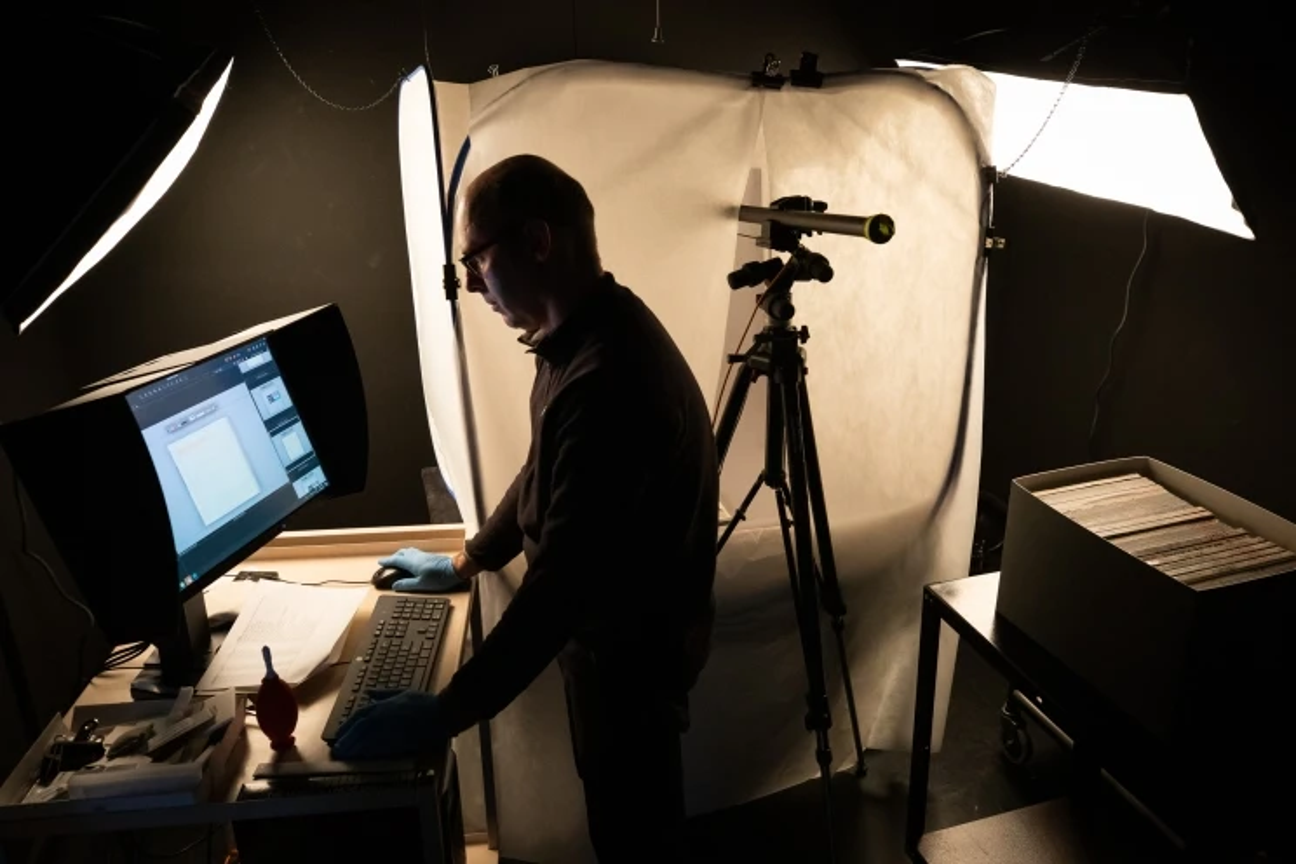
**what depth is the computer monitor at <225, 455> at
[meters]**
1.48 m

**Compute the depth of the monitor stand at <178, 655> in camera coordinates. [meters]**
1.44 m

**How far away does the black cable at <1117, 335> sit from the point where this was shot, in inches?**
91 in

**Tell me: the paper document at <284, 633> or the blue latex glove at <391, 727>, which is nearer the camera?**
The blue latex glove

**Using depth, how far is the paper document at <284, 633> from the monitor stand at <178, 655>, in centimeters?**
14 cm

